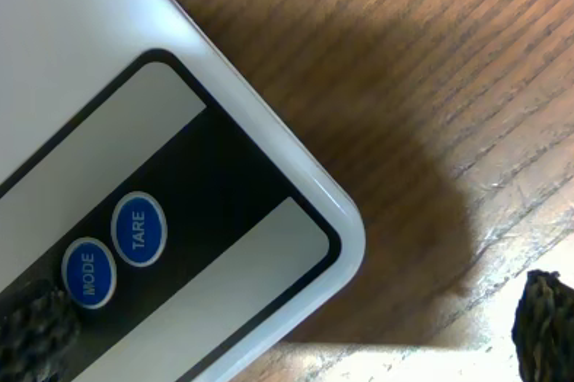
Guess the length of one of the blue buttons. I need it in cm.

I'd guess 1.5 centimeters.

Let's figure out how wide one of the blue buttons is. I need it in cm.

Maybe 1.1 centimeters.

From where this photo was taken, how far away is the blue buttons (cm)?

9.2 centimeters, roughly.

